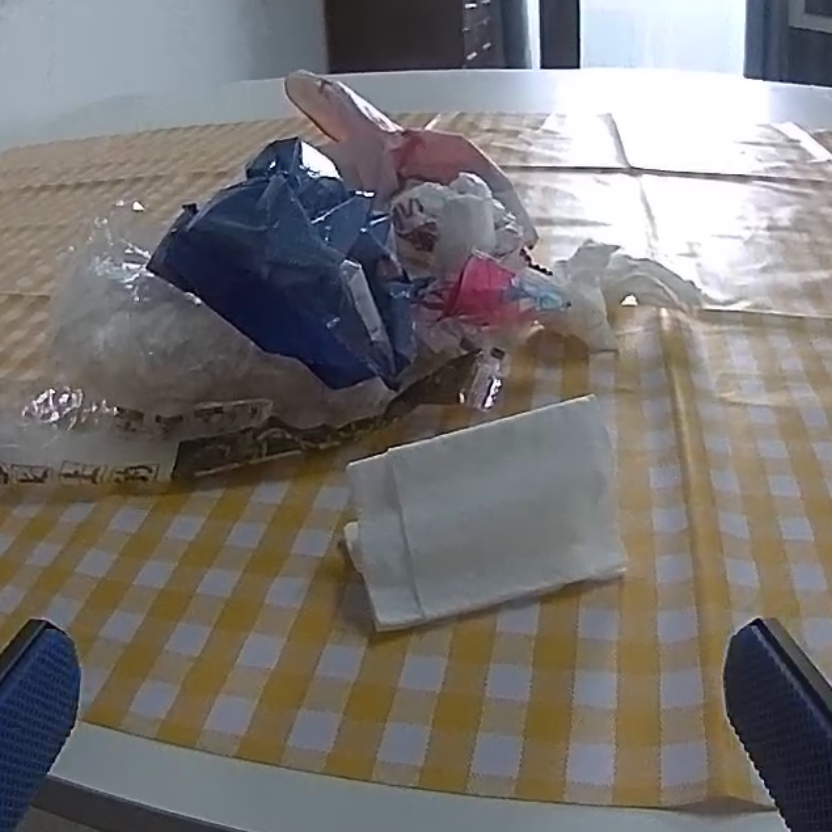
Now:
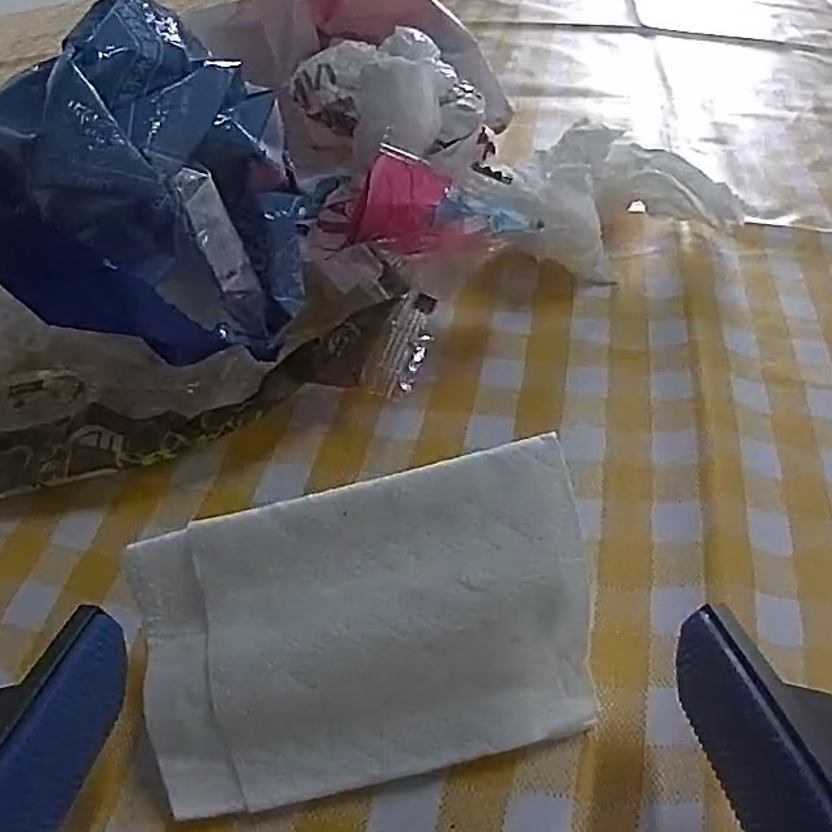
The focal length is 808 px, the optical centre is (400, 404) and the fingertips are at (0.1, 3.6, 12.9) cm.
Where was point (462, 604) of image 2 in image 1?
[549, 487]
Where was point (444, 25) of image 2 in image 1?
[490, 171]
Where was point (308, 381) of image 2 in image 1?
[421, 404]
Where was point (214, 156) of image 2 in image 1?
[361, 254]
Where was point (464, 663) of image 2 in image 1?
[552, 524]
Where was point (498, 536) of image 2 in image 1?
[566, 451]
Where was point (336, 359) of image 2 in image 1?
[442, 387]
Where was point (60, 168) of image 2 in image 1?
[278, 251]
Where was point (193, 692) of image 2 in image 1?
[394, 544]
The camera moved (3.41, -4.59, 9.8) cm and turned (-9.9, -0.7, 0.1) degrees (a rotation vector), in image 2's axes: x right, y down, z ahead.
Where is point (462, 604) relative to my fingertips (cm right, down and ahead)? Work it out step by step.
Match in image 1: (549, 487)
Lens distortion: small
With the camera's turn undone = (549, 487) rotated by (9.9, 0.7, -0.1) degrees = (559, 347)
Disparity in y = 347 - 604 = -257 px
Pixels from centre = 347 - 404 = -57 px
Depth = (focal length × move down - pixels from centre × move ahead) / disparity = (808 × (-4.59) - (-57) × 9.8) / (-257) = (-3708.72 - (-558.6)) / (-257) = -3150.12 / (-257) = 12.3 cm
Right of the camera = (x - centre x) × depth / focal length = (462 - 400) × 12.3 / 808 = 0.9 cm
Down from the camera = (y - centre y) × depth / focal length = (604 - 404) × 12.3 / 808 = 3.0 cm
Offset = (right, down, depth) - fingertips = (0.9, 3.0, 12.3) - (0.1, 3.6, 12.9) = (0.8, -0.6, -0.6) cm
Would closing now pinch that exact spot? yes
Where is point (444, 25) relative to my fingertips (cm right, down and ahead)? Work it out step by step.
Match in image 1: (490, 171)
Lens distortion: significant, but it mostly cancels in the depth
With the camera's turn undone = (490, 171) rotated by (9.9, 0.7, -0.1) degrees = (506, 9)
Disparity in x = 506 - 444 = 62 px
Pixels from centre = 506 - 400 = 106 px
Depth = (focal length × move right - pixels from centre × move ahead) / disparity = (808 × 3.41 - 106 × 9.8) / 62 = (2755.28 - 1038.8) / 62 = 1716.48 / 62 = 27.7 cm
Right of the camera ≈ 1.6 cm
Down from the camera ≈ -14.1 cm
Offset = (right, down, depth) - fingertips = (1.6, -14.1, 27.7) - (0.1, 3.6, 12.9) = (1.5, -17.7, 14.8) cm
Would closing now pinch that exact spot? no
